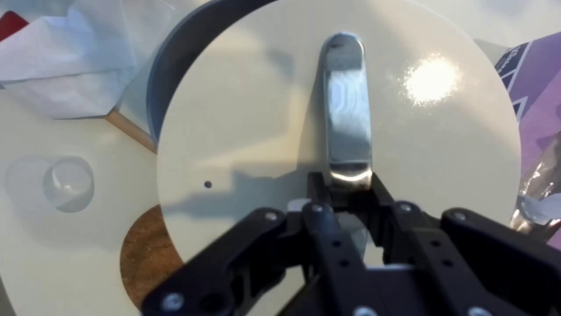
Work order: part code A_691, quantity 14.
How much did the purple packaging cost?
The photo can't tell me what it cost.
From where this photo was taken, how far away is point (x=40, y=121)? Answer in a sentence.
The estimated depth of point (x=40, y=121) from the camera is 421mm.
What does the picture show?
A black gripper is at a shiny metal handle on a round, pale disc, with a clear plastic item, crumpled white material and purple packaging around it.
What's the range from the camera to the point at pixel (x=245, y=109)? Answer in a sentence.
Along the camera's viewing axis, the point at pixel (x=245, y=109) is 178mm out.
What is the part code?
The part code is A_691.
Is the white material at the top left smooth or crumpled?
It is crumpled.
